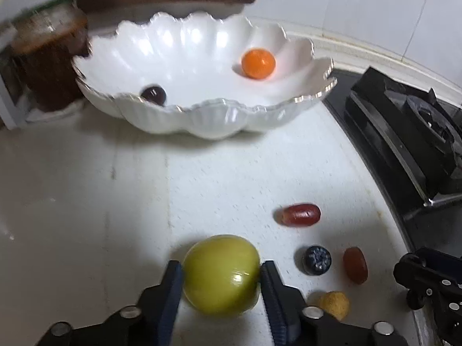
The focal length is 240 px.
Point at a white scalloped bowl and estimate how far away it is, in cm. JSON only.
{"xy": [160, 54], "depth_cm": 29.0}
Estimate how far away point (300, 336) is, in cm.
7.1
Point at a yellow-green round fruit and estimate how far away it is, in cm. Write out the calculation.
Pixel: (219, 280)
Endpoints: (183, 275), (259, 275)
Size in the image = 259 - 183 = 76 px
Actual size ~ 3.4 cm
Depth = focal length * actual size / size in the image = 240 * 3.4 / 76 = 10.7 cm
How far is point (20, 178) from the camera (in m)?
0.190
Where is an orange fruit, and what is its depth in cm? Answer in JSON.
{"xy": [258, 63], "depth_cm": 26.4}
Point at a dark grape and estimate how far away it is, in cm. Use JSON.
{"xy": [153, 94], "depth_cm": 22.0}
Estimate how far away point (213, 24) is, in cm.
30.1
